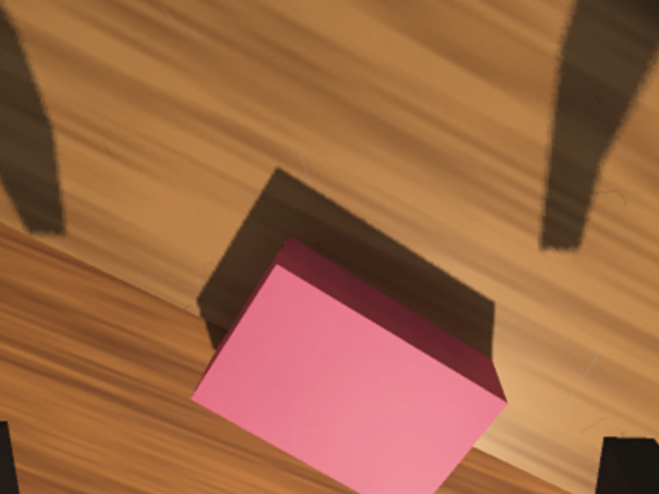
[request] what is distance of the block at pixel (352,381) to the camera
[reply] Maybe 14.3 centimetres.
[request] Give me the range from the camera to the spot at pixel (95,139).
[reply] It's roughly 15.1 centimetres from the lens.
[request] Distance of the spot at pixel (555,107) from the lens?
[reply] The camera is 14.2 centimetres from the spot at pixel (555,107).
[request] How far does the spot at pixel (527,78) lie from the point of view of this shot?
[reply] Around 14.0 centimetres.
[request] Please report the distance between the lens and the spot at pixel (586,258).
[reply] Approximately 15.2 centimetres.
[request] Order the spot at pixel (184,396) and the spot at pixel (361,2) by distance to the camera: which is closest?
[reply] The spot at pixel (361,2), I think.
